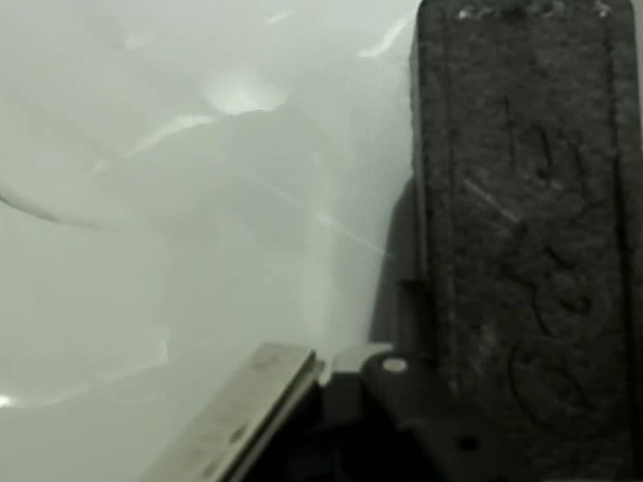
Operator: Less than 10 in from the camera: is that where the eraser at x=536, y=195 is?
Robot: yes
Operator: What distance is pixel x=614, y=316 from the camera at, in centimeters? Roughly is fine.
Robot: 15 cm
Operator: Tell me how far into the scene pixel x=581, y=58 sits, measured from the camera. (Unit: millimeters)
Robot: 164 mm
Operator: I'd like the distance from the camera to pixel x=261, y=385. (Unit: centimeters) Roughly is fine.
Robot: 12 cm
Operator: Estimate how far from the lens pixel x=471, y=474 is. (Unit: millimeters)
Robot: 88 mm
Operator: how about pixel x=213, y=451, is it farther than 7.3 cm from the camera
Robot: yes
